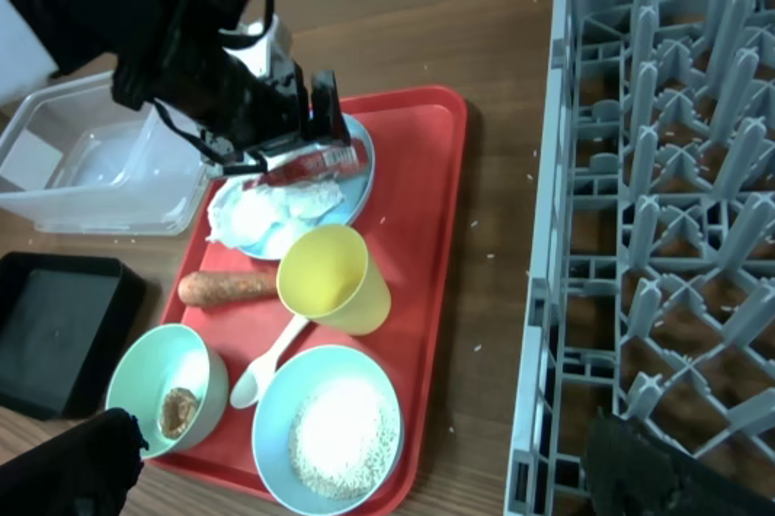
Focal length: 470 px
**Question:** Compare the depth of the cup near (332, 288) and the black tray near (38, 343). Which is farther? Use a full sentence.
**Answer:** Of the cup near (332, 288) and the black tray near (38, 343), the more distant from the viewpoint is the black tray.

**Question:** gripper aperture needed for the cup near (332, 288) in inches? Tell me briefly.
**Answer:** The width of the cup near (332, 288) is 3.0 in.

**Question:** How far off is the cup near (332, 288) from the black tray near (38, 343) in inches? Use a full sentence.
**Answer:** The distance from the black tray near (38, 343) to the cup near (332, 288) is 17.0 in.

